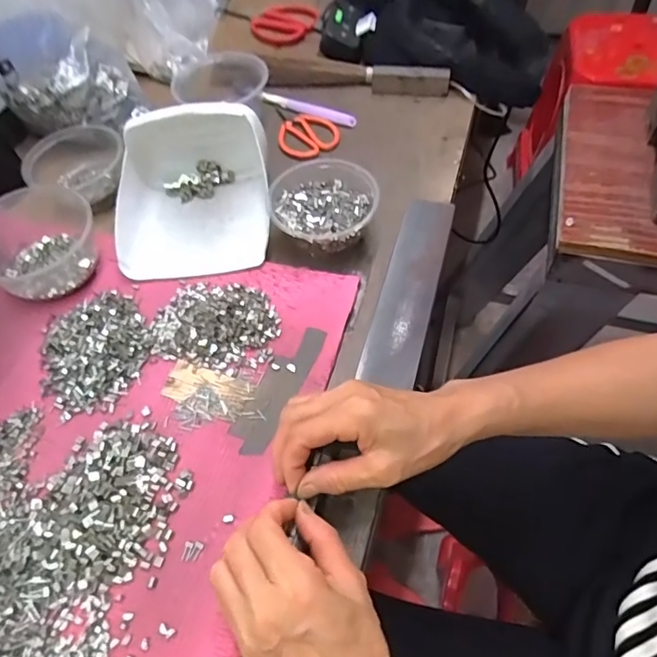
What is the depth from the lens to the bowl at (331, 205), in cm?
50.8
